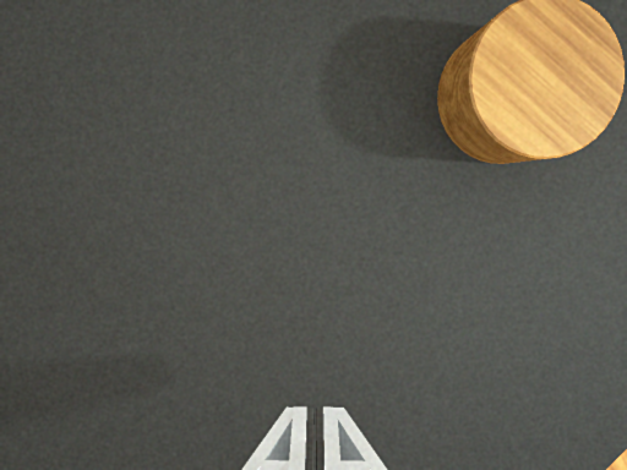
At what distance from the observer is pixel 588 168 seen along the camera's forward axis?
0.141m

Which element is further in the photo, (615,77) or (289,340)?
(289,340)

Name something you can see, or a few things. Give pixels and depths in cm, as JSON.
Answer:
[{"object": "cylinder", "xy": [533, 82], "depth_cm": 11.2}]

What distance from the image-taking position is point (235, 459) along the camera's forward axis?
0.144 m

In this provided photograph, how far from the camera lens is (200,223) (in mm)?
136

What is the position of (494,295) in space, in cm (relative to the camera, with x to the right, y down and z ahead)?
(5.7, 1.9, 14.3)

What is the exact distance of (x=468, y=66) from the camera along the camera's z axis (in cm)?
11.3

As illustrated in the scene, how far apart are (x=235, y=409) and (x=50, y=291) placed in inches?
2.59

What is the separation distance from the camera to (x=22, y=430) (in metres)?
0.139

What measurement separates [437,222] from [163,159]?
84 millimetres

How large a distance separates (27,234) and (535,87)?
14.5cm

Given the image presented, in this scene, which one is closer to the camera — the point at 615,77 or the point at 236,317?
the point at 615,77

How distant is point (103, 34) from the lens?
12.9 centimetres

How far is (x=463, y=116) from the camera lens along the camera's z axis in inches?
4.75

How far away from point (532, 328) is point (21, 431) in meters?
0.162

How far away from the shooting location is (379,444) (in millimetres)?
146

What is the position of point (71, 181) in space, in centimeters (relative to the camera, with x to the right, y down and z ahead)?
(-7.0, -1.5, 13.3)
